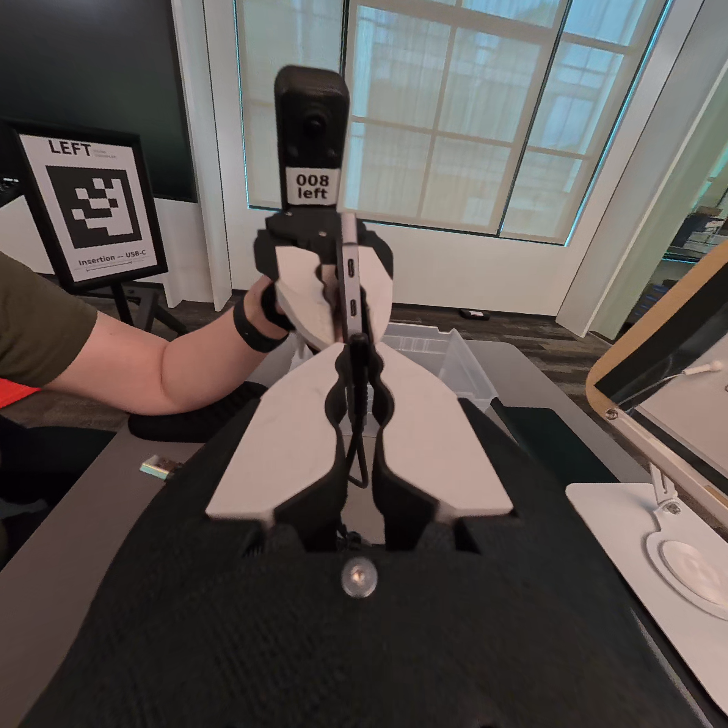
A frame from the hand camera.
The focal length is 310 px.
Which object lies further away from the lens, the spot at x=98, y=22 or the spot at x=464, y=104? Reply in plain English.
The spot at x=464, y=104 is further.
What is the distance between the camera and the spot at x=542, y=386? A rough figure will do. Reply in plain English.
Its depth is about 63 centimetres.
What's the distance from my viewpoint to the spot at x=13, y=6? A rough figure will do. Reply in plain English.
The camera is 90 centimetres from the spot at x=13, y=6.
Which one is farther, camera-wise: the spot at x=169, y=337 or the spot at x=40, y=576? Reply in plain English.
Probably the spot at x=169, y=337.
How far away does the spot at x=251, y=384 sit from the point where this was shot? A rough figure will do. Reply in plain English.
That's 50 centimetres.
